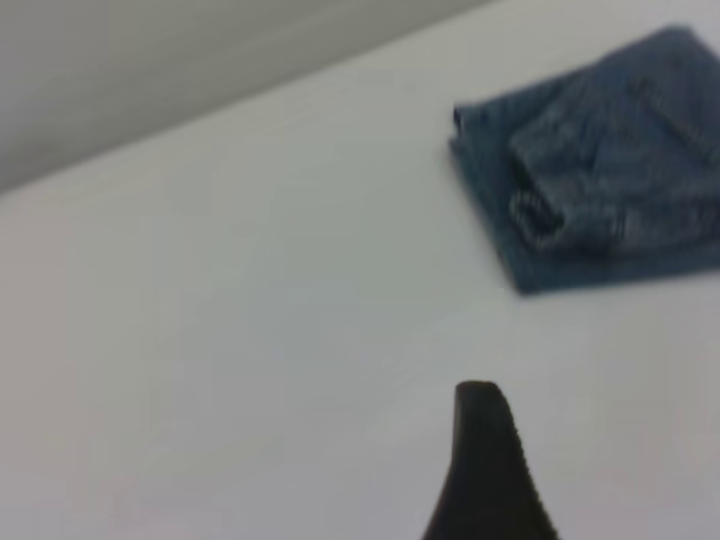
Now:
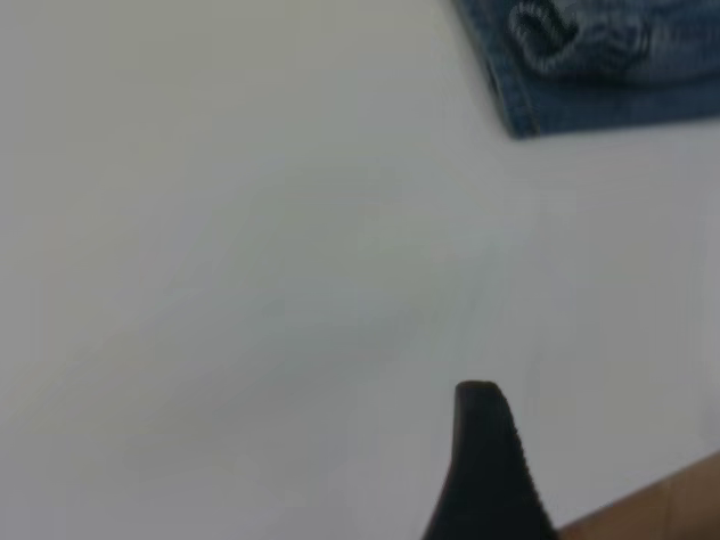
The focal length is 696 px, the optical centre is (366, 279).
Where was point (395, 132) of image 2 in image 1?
[419, 302]
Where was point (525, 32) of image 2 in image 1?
[523, 217]
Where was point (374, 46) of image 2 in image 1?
[399, 229]
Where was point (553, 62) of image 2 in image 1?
[546, 242]
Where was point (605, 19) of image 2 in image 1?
[586, 209]
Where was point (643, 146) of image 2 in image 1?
[624, 313]
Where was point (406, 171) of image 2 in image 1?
[429, 335]
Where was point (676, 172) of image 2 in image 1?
[653, 335]
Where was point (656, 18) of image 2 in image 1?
[628, 208]
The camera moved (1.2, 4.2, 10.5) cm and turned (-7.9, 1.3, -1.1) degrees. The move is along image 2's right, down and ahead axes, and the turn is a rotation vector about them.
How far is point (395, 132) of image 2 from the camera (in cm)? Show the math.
Same point in image 1: (419, 302)
Lens distortion: small
With the camera's turn undone = (419, 302) rotated by (7.9, -1.3, 1.1) degrees = (404, 207)
Parallax in y = 207 - 132 = 75 px
Pixels from centre = 207 - 279 = -72 px
Depth = (focal length * move down - pixels from centre * move ahead) / parallax = (696 * 4.2 - (-72) * 10.5) / 75 = (2923.2 - (-756)) / 75 = 3679.2 / 75 = 49.1 cm
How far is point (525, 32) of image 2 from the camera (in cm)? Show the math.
Same point in image 1: (523, 217)
Lens distortion: small
With the camera's turn undone = (523, 217) rotated by (7.9, -1.3, 1.1) degrees = (512, 122)
Parallax in y = 122 - 32 = 90 px
Pixels from centre = 122 - 279 = -157 px
Depth = (focal length * move down - pixels from centre * move ahead) / parallax = (696 * 4.2 - (-157) * 10.5) / 90 = (2923.2 - (-1648.5)) / 90 = 4571.7 / 90 = 50.8 cm
